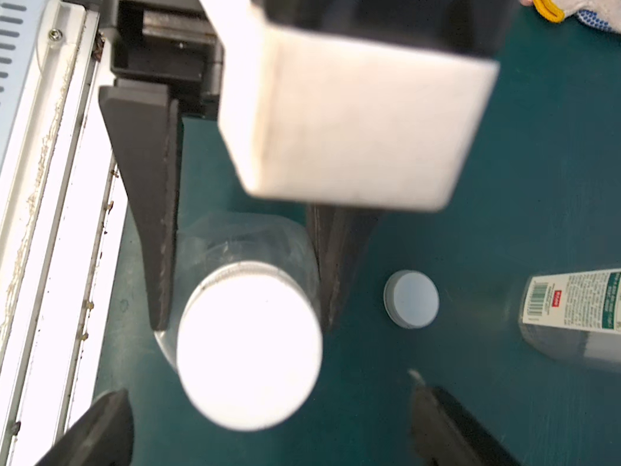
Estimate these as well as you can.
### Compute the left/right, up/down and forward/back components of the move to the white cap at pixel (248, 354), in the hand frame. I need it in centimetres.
Roughly 0.5 centimetres left, 0.6 centimetres up and 1.2 centimetres forward.

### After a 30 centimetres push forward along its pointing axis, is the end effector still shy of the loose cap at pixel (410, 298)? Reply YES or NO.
NO

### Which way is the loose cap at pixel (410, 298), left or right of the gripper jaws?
Hmm, right.

